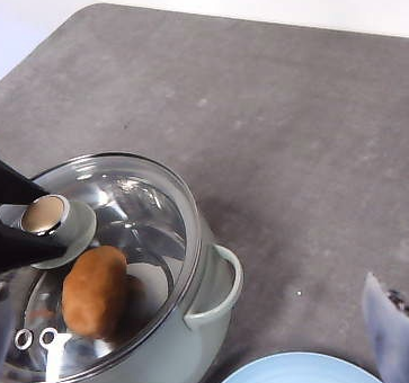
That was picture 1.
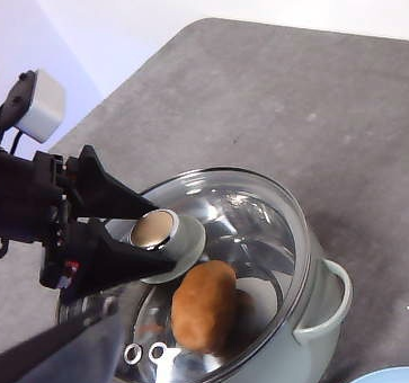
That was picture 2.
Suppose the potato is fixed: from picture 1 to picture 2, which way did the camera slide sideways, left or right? left
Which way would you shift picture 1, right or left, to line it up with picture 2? right
